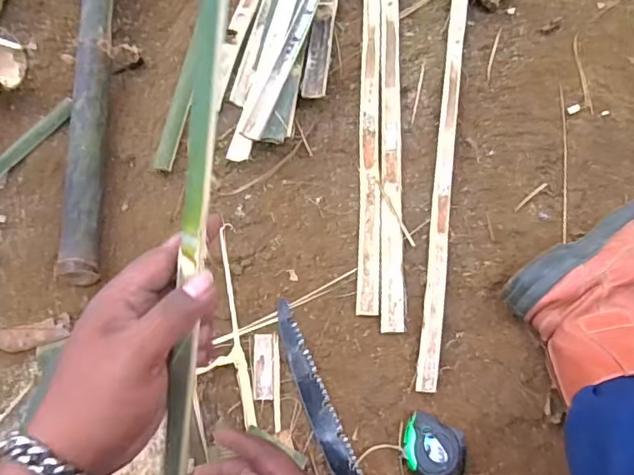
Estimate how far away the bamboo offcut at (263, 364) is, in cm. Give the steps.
Edge pixels: (263, 334), (262, 402)
Physical size ≈ 8.7 cm
Size in the image = sqrt((263 - 262)^2 + (402 - 334)^2) = 68 px
Focal length ≈ 530 px
Depth = focal length * physical size / size in the image = 530 * 8.7 / 68 = 67.8 cm
